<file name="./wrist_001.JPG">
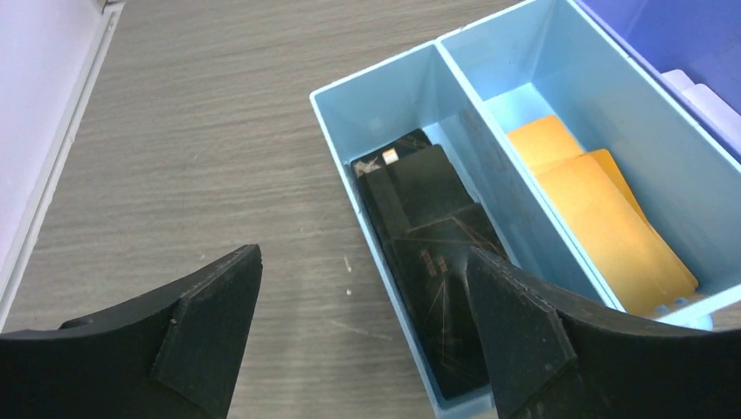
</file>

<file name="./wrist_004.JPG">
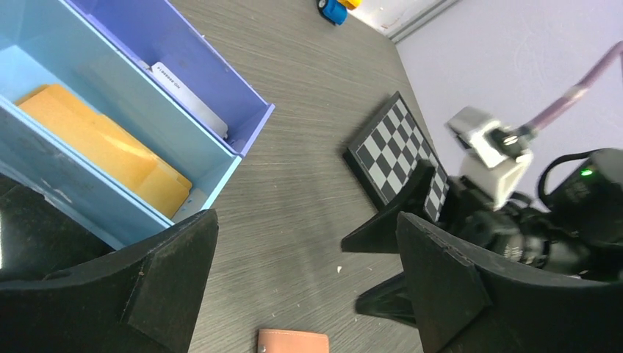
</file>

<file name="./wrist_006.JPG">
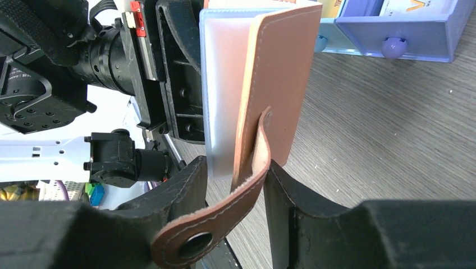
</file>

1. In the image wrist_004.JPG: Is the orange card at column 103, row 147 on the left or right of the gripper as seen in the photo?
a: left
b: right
a
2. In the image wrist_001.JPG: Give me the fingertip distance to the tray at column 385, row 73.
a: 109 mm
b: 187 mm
a
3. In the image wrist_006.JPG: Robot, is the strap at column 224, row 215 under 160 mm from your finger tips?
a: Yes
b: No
a
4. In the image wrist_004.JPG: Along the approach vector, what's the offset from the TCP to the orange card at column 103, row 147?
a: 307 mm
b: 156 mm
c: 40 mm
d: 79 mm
d
